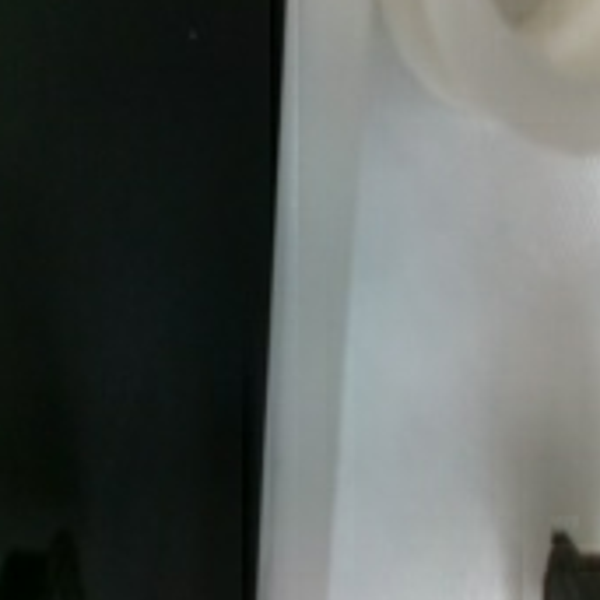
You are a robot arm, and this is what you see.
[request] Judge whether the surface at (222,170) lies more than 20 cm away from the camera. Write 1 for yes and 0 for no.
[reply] 0
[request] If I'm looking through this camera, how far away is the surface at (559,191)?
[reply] 9.3 cm.
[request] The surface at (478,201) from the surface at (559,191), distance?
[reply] 1.3 cm.
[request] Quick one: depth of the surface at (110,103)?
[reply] 8.4 cm.
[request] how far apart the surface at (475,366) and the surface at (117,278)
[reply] 6.1 cm.
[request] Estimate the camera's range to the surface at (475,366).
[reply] 9.8 cm.
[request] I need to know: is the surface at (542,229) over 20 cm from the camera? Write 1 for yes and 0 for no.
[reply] 0
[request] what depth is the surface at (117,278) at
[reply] 8.8 cm.
